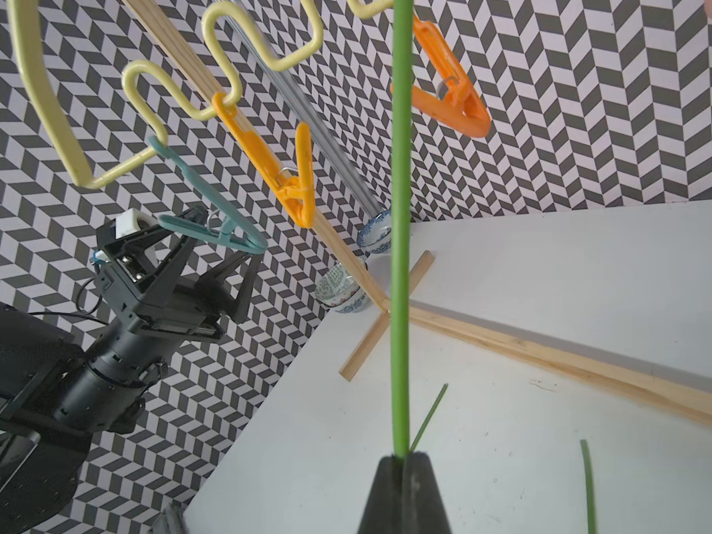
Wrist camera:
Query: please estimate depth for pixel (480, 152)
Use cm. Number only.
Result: 56
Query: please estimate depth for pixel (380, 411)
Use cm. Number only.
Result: 47
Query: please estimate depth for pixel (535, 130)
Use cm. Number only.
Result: 47
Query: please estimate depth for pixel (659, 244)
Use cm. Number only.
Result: 38
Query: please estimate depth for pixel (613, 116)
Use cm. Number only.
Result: 39
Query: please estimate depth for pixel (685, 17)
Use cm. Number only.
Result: 30
